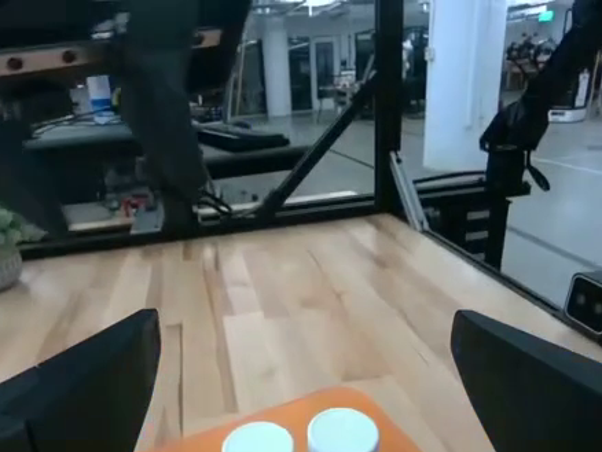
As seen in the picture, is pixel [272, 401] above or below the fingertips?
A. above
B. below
B. below
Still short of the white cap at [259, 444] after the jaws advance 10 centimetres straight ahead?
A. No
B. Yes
A. No
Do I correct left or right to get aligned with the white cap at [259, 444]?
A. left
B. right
A. left
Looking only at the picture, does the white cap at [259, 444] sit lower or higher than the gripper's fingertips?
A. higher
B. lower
B. lower
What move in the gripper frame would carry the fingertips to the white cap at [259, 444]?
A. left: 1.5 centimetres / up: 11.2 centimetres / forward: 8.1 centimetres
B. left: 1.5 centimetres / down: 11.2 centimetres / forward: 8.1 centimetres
B. left: 1.5 centimetres / down: 11.2 centimetres / forward: 8.1 centimetres
